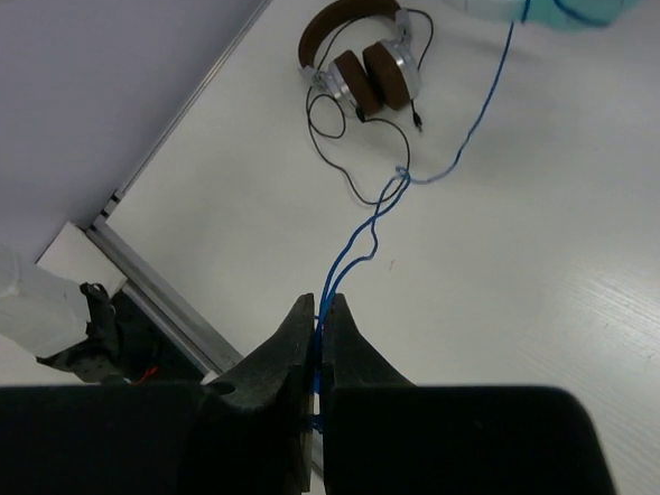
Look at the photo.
By my estimate, the point at (x=487, y=10) is 31.5 centimeters from the camera.
Checking the point at (x=85, y=18) against the point at (x=174, y=93), the one with less depth is the point at (x=85, y=18).
The point at (x=448, y=168) lies at roughly 49.7 centimeters from the camera.
